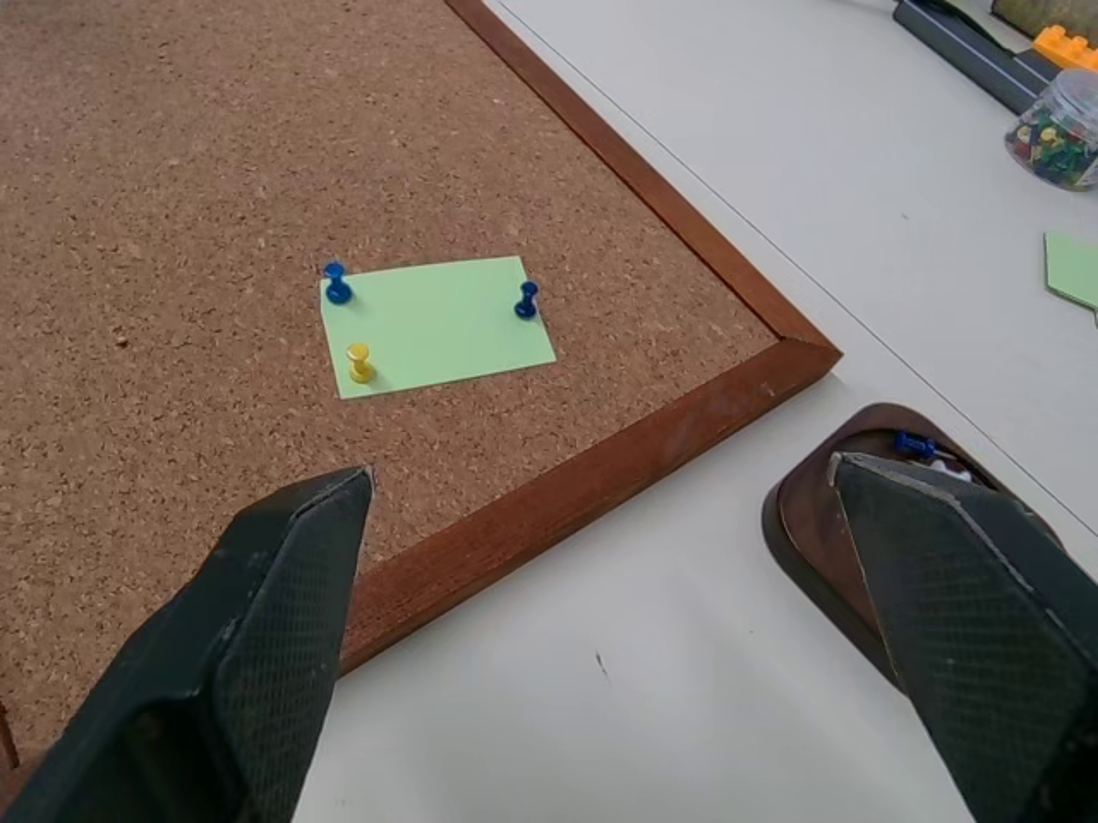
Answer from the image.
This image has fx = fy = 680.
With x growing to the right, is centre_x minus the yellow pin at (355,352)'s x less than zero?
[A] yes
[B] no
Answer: [B] no
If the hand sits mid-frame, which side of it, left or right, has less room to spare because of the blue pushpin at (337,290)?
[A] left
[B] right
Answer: [A] left
